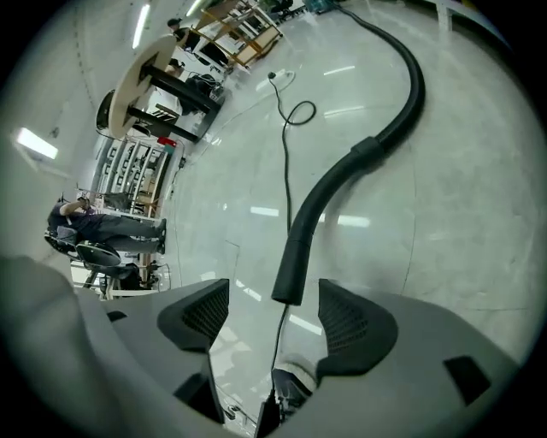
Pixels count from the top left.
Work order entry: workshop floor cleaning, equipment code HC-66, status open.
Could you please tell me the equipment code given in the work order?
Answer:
The equipment code is HC-66.
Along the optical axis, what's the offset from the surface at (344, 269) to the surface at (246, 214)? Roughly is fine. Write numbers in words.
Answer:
Nineteen centimetres.
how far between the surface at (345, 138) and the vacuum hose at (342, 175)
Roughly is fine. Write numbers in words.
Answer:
Twelve centimetres.
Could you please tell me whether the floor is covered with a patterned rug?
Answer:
No, the floor is bare, smooth and shiny.
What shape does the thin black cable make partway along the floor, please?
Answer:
A small loop
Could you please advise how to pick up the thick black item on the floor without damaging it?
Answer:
Grip it gently, without crushing or kinking
